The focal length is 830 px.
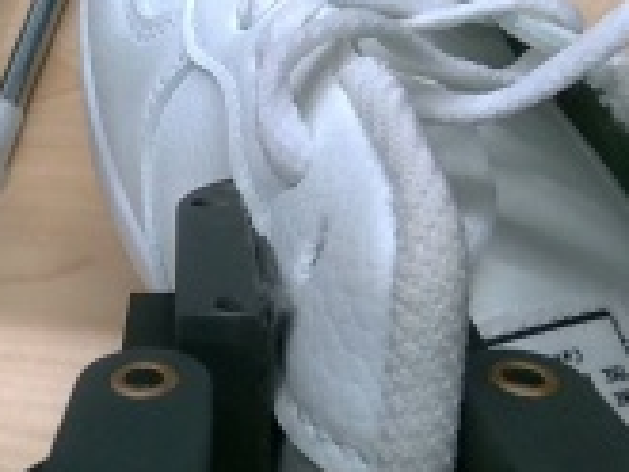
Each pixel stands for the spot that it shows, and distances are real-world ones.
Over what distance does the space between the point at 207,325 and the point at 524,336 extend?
0.066 m

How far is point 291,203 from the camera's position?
9.3 cm

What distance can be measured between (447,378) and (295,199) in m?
0.027

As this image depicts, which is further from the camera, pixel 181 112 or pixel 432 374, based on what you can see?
pixel 181 112

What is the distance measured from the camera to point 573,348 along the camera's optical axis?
131 millimetres

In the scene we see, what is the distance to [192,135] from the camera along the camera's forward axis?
13.1 centimetres

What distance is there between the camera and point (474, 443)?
73 millimetres

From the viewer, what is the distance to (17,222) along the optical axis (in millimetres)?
238

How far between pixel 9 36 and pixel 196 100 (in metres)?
0.168

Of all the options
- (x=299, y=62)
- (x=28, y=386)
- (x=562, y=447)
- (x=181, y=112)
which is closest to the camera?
(x=562, y=447)

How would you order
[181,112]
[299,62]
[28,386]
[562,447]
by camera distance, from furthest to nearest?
[28,386] > [181,112] > [299,62] > [562,447]

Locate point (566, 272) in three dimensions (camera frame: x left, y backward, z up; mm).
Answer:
(-41, -142, -6)

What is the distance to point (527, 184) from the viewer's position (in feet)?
0.492

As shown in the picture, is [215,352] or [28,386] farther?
[28,386]

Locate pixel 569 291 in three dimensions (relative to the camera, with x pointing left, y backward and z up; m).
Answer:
(-0.040, -0.139, -0.009)

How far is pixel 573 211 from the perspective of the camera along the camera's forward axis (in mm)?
149

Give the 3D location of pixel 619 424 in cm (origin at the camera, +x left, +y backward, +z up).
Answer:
(-2.4, -7.1, -1.5)

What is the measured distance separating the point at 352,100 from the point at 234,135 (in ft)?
0.082

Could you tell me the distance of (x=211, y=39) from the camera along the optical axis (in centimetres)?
13.3

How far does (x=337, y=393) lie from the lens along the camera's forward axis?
0.260 feet

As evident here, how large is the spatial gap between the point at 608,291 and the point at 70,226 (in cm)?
15.2

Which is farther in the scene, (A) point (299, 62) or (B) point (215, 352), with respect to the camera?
(A) point (299, 62)

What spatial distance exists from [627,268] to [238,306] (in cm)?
8.6
